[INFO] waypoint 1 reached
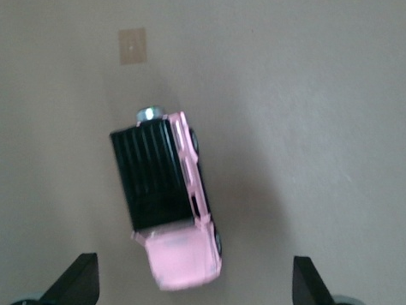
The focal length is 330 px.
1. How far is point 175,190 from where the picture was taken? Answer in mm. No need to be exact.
Its depth is about 215 mm.
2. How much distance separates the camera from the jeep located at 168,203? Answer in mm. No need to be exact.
217 mm or so.
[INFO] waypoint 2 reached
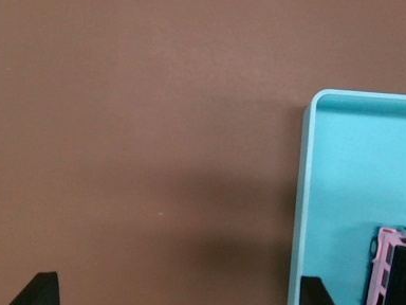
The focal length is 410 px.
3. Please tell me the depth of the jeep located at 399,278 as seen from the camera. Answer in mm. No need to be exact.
It's 387 mm away.
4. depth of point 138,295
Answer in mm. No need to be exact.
Depth: 465 mm.
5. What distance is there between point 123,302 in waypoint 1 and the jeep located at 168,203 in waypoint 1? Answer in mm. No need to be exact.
Close to 112 mm.
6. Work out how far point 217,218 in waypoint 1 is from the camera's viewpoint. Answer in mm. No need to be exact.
It's about 261 mm away.
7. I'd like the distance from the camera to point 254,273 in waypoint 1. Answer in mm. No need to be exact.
Estimated at 258 mm.
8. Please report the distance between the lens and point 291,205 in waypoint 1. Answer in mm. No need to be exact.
Close to 253 mm.
